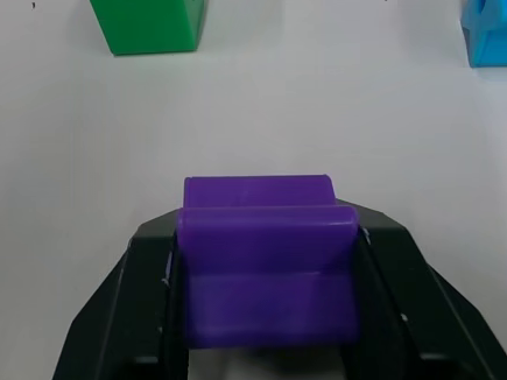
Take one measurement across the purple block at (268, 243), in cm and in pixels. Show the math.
Real span: about 3.1 cm
Edge pixels: (267, 177), (270, 346)
Apparent span = sqrt((270 - 267)^2 + (346 - 177)^2) = 169 px
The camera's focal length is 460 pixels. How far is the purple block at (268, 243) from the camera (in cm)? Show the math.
Depth = focal length * real span / apparent span = 460 * 3.1 / 169 = 8.4 cm
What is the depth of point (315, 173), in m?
0.115
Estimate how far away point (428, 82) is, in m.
0.128
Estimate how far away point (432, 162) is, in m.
0.112
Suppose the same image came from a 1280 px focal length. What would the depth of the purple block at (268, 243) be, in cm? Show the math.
Depth = focal length * real span / apparent span = 1280 * 3.1 / 169 = 23.5 cm
